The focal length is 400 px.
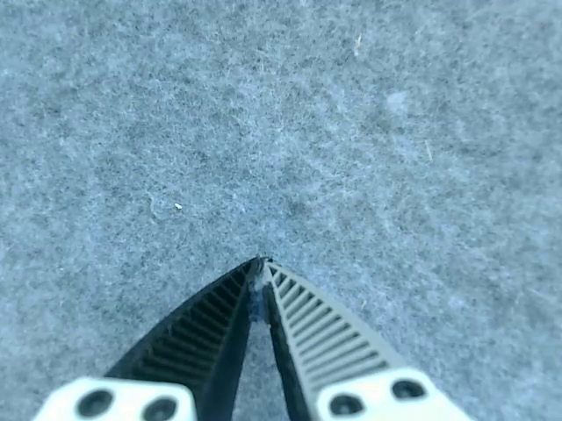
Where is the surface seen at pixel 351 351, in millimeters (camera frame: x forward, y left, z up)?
(87, -15, -31)

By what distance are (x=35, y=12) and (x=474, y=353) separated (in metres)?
0.19

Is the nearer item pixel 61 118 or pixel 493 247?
pixel 493 247

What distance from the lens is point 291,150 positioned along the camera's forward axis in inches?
5.18

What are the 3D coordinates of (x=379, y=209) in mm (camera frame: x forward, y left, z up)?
(127, -32, 1)

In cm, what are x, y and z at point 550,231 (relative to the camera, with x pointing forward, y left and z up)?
(12.0, -8.1, -0.6)

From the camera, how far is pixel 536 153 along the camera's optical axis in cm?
12.2

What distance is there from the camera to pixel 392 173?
127mm

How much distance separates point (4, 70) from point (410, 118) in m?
0.15

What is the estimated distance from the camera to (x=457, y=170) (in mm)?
125

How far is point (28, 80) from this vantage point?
0.15 metres

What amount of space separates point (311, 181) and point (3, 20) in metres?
0.13

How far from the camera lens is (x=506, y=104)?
123mm

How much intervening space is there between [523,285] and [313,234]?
6.5cm

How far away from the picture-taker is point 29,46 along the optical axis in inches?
5.85

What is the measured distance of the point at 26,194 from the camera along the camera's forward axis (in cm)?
14.6

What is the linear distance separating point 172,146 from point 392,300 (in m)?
0.09

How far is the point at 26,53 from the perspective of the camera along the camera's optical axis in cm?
14.9

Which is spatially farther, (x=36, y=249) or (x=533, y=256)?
(x=36, y=249)

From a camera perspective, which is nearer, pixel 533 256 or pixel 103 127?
pixel 533 256

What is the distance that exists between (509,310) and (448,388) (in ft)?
0.10
